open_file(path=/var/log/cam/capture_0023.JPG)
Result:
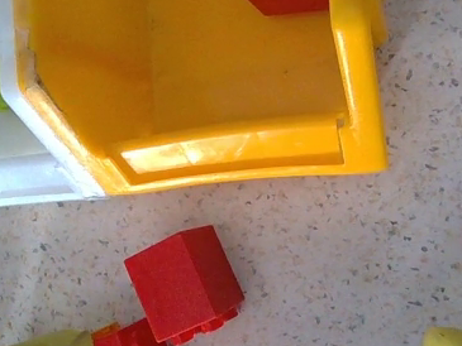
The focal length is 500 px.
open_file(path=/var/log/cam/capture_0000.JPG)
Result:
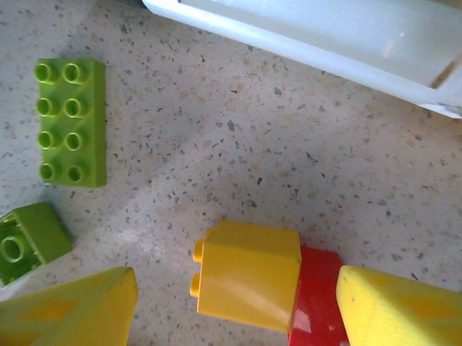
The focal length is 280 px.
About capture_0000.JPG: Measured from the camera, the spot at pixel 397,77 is 8.9 centimetres away.
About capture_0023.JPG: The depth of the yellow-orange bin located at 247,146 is 18.6 centimetres.
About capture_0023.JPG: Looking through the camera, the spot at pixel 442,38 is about 19.6 centimetres away.
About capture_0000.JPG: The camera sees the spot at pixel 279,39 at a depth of 9.3 centimetres.
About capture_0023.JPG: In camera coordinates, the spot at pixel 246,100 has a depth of 22.5 centimetres.
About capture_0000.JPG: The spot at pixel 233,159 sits 13.7 centimetres from the camera.
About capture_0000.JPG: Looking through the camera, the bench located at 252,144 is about 13.4 centimetres away.
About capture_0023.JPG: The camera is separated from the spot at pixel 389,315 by 20.4 centimetres.
